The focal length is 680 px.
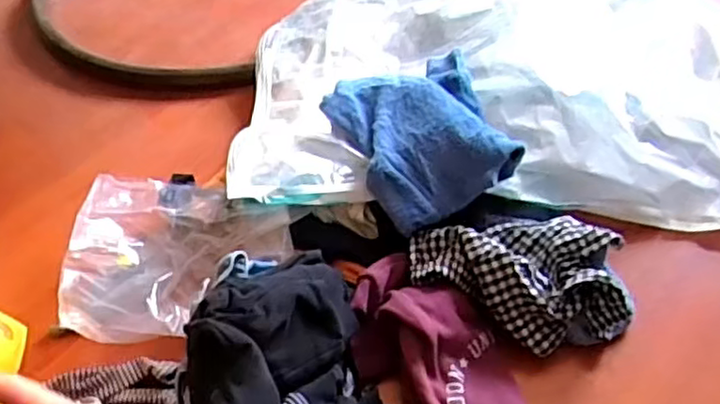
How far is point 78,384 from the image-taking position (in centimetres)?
92.6

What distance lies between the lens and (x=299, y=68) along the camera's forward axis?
135.2 cm

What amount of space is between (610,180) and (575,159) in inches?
2.92

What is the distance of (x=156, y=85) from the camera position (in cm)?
148.0

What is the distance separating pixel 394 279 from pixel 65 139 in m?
0.783

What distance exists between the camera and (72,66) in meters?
1.568

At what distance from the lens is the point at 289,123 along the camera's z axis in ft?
4.111

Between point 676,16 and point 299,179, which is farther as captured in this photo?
point 676,16

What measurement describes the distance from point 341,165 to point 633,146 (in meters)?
0.454

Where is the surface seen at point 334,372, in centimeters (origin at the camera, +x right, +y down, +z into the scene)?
(-3.2, 21.3, 85.4)

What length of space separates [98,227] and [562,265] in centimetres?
70.4

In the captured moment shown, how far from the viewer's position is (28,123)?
1385 millimetres

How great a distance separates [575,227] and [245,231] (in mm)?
475

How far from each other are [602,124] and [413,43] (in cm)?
42.9

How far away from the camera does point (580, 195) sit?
1044 millimetres

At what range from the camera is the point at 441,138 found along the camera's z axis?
994 mm

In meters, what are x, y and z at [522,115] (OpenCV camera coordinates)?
(0.258, -0.138, 1.090)

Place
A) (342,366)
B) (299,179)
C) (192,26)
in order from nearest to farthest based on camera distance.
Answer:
(342,366), (299,179), (192,26)

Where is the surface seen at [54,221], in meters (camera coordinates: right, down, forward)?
(-0.545, 0.034, 1.220)

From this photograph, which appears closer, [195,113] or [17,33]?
[195,113]

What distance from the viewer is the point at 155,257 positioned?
1.059m

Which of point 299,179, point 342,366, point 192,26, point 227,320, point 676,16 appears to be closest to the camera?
point 227,320

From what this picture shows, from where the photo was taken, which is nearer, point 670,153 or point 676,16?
point 670,153
